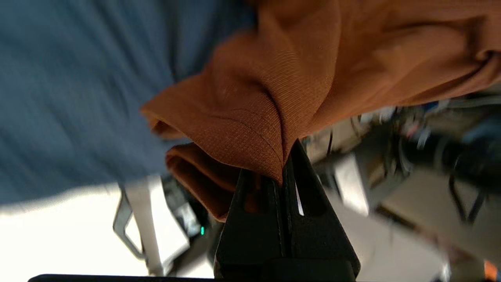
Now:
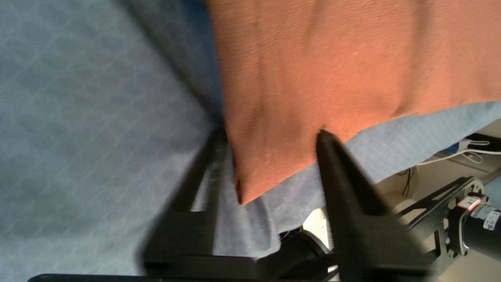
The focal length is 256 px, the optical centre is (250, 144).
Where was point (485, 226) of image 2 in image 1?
[418, 147]
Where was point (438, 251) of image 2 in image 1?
[386, 174]
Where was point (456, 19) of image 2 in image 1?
out of view
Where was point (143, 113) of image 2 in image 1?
out of view
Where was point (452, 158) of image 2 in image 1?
[433, 114]
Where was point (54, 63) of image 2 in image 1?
out of view
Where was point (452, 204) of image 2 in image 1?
[395, 131]
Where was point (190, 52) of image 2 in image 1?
out of view
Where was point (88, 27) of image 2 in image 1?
out of view
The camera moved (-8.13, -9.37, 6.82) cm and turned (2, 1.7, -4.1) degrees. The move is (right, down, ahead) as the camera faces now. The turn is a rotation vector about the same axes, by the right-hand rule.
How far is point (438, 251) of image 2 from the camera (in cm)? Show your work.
In image 1: (386, 174)
Lens distortion: small
With the camera's turn undone = (386, 174) rotated by (-2, -1.7, 4.1) degrees = (374, 192)
Shift in x = 374 - 438 = -64 px
Pixels from centre = 374 - 250 = 124 px
Depth = (focal length * move right - pixels from centre * move ahead) / shift = (256 * (-8.13) - 124 * 6.82) / (-64) = (-2081.28 - 845.68) / (-64) = -2926.96 / (-64) = 45.7 cm
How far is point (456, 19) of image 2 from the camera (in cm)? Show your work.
In image 1: out of view, so can't triangulate
Estimated depth: about 18.1 cm
